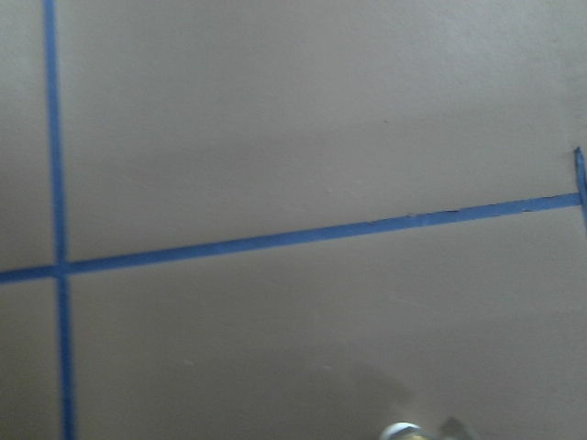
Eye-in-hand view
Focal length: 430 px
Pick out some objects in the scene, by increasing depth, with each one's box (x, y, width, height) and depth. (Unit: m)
- blue tape: [0, 266, 57, 18]; 0.321 m
- blue tape: [43, 0, 33, 440]; 0.326 m
- blue tape: [70, 193, 510, 81]; 0.327 m

